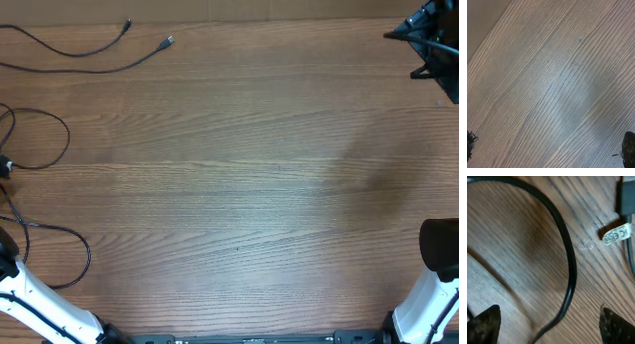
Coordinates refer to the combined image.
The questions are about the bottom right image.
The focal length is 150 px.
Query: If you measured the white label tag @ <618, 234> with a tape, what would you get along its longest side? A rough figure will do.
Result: 0.02 m.
